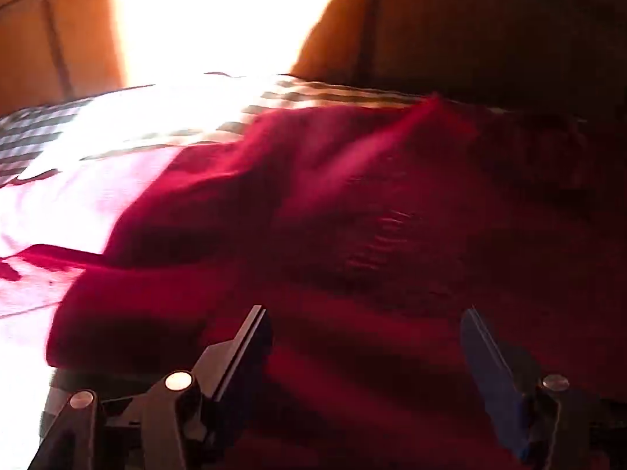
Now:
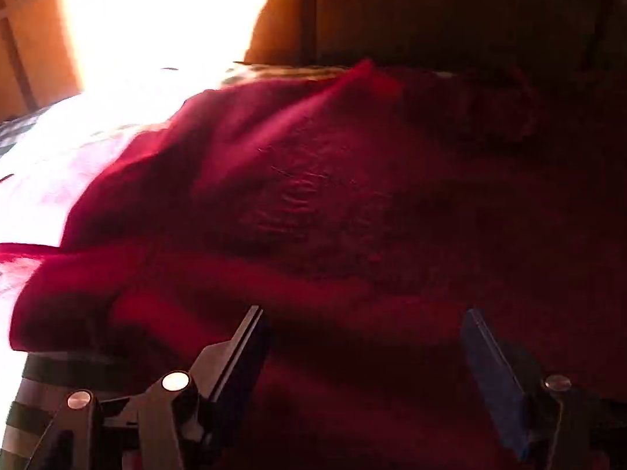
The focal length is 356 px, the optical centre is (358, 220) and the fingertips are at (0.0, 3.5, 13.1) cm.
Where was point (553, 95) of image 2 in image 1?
[597, 142]
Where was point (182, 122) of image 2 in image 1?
[259, 142]
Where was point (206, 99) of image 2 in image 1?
[281, 120]
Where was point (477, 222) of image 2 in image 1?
[526, 263]
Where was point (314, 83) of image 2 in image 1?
[383, 112]
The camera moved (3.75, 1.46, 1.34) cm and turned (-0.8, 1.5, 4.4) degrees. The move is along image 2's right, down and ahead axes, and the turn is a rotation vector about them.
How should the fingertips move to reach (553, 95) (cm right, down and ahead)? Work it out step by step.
Same point in image 1: (597, 142)
Lens distortion: significant, but it mostly cancels in the depth
Corrected for the turn = (597, 142) rotated by (0.8, -1.5, -4.4) degrees = (578, 121)
Parallax in y = 121 − 95 = 26 px
Pixels from centre = 121 − 220 = -99 px
Depth = (focal length × move down − pixels from centre × move ahead) ÷ parallax = (356 × 1.46 − (-99) × 1.34) ÷ 26 = (519.76 − (-132.66)) ÷ 26 = 652.42 ÷ 26 = 25.1 cm
Right of the camera ≈ 16.2 cm
Down from the camera ≈ -10.4 cm
Offset = (right, down, depth) − fingertips = (16.2, -10.4, 25.1) − (0.0, 3.5, 13.1) = (16.2, -13.9, 12.0) cm
Would closing now pinch that exact spot? no
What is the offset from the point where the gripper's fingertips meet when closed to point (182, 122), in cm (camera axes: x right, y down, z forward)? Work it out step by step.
Same point in image 1: (259, 142)
Lens distortion: too large to triangulate
Estimated depth ≈ 19.7 cm
Right of the camera ≈ -11.0 cm
Down from the camera ≈ -6.1 cm
Offset = (right, down, depth) − fingertips = (-11.0, -6.1, 19.7) − (0.0, 3.5, 13.1) = (-11.0, -9.6, 6.6) cm
Would closing now pinch that exact spot? no
